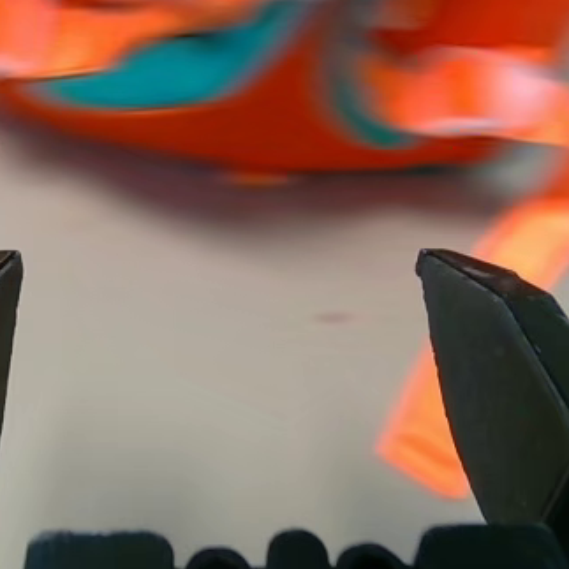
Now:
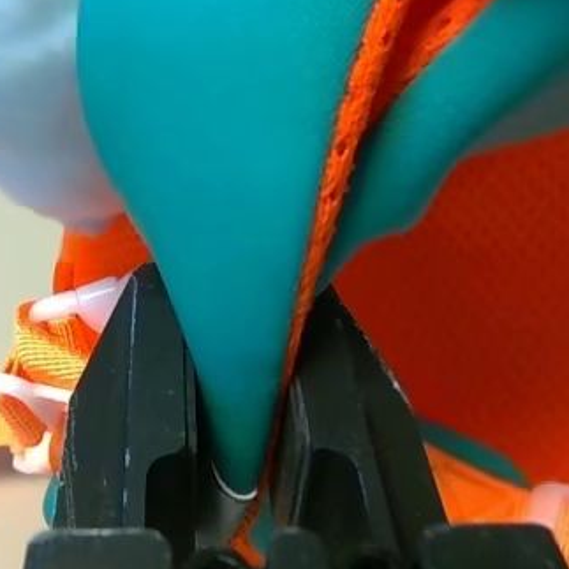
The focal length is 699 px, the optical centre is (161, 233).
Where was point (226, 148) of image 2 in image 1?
out of view
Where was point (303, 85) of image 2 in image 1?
out of view
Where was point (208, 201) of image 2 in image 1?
out of view
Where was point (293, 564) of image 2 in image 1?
on the gripper
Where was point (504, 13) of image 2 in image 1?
out of view
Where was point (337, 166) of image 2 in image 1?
out of view
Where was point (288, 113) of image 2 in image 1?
out of view
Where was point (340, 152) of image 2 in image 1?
out of view
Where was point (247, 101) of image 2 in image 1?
out of view
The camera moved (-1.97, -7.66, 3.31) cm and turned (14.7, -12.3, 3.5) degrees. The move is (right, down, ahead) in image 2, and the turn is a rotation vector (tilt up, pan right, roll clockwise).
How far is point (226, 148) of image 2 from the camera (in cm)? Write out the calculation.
Same point in image 1: out of view, so can't triangulate
Depth ≈ 7.8 cm
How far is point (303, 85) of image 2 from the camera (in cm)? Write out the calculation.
Same point in image 1: out of view, so can't triangulate
Depth ≈ 7.2 cm
